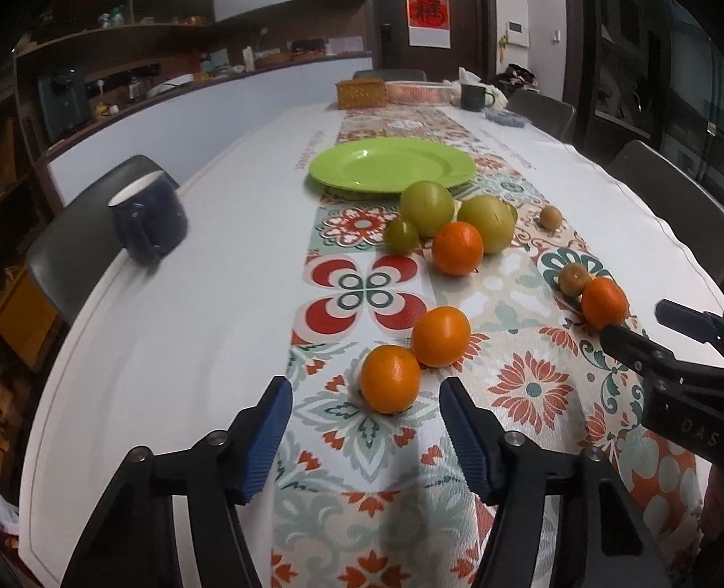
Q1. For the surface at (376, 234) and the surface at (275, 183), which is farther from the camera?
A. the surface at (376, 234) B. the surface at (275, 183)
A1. B.

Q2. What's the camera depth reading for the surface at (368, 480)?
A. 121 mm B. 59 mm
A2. A.

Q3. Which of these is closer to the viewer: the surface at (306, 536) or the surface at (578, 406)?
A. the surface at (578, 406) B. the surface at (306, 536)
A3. B.

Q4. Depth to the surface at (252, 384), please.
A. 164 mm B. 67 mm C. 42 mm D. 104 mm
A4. A.

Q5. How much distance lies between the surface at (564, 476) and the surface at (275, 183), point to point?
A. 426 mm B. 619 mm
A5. A.

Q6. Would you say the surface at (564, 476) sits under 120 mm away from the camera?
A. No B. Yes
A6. B.

